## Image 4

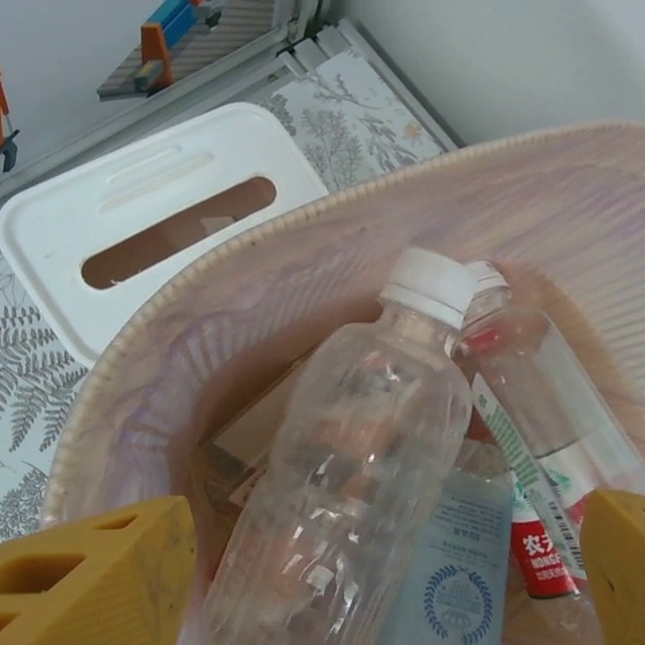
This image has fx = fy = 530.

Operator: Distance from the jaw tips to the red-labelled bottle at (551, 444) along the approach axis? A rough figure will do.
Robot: I'd say 119 mm.
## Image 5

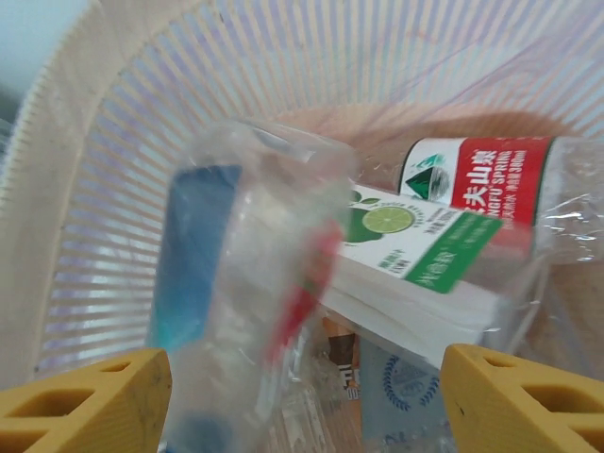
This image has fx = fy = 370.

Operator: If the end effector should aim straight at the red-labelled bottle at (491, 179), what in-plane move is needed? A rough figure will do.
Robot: 86 mm to the right and 18 mm up should do it.
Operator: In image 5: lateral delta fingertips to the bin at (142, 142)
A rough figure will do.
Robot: Estimate: 63 mm to the left.
